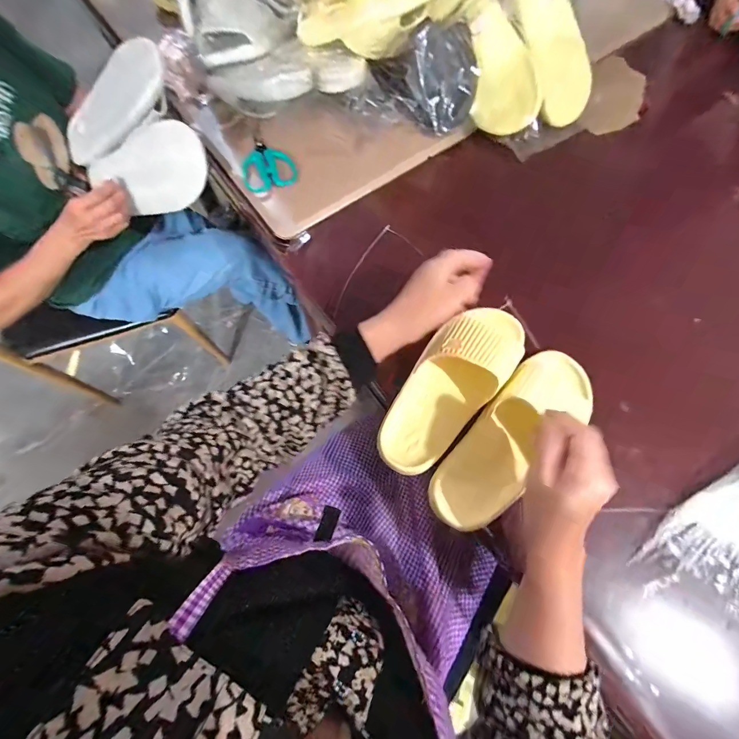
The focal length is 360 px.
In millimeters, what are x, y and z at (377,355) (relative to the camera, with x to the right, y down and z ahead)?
(8, -15, 386)

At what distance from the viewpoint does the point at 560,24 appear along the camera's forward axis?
604 millimetres

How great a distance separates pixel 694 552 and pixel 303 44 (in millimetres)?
898

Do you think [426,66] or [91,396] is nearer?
[426,66]

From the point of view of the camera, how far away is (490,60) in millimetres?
561

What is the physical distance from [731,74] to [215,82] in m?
1.017

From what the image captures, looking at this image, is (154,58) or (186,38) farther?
(186,38)

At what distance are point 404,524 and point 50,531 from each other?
50.6cm

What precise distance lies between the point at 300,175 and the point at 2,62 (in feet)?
1.509

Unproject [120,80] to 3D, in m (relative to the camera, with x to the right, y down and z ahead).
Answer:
(-0.362, -0.420, 0.521)

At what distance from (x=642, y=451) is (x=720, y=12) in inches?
33.25

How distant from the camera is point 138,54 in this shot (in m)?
0.500

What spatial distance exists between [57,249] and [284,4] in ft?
1.841

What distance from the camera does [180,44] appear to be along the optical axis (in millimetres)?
631

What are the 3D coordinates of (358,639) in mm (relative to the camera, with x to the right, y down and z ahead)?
(-8, 195, 259)

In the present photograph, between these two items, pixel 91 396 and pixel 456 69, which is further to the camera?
pixel 91 396

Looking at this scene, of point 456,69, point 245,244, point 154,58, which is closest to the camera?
point 154,58

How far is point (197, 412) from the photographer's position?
34.1 cm

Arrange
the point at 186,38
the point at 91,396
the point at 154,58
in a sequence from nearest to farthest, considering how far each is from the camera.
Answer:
1. the point at 154,58
2. the point at 186,38
3. the point at 91,396

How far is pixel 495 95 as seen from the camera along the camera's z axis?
0.575 metres

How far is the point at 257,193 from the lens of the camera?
58.9cm

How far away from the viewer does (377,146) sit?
60.8 cm

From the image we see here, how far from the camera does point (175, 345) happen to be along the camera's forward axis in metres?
1.302
